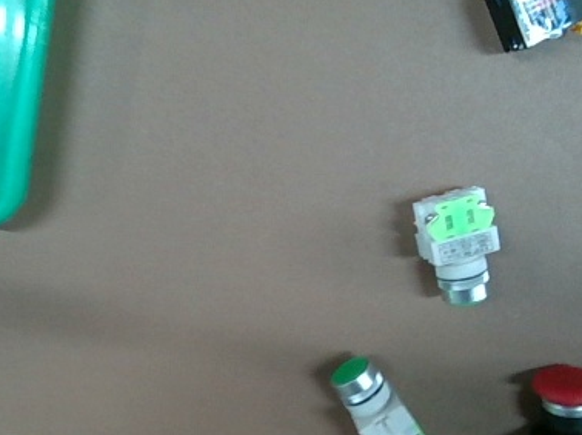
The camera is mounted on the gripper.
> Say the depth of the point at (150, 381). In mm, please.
359 millimeters
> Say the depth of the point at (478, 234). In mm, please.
335 millimeters
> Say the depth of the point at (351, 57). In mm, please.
343 millimeters
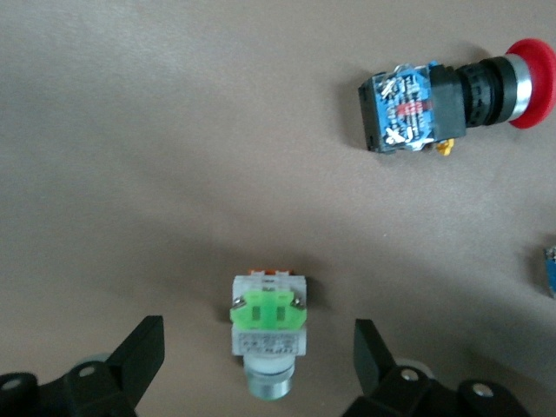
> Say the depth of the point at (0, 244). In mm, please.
182 millimeters
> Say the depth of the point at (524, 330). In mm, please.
196 millimeters
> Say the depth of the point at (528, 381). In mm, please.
203 millimeters
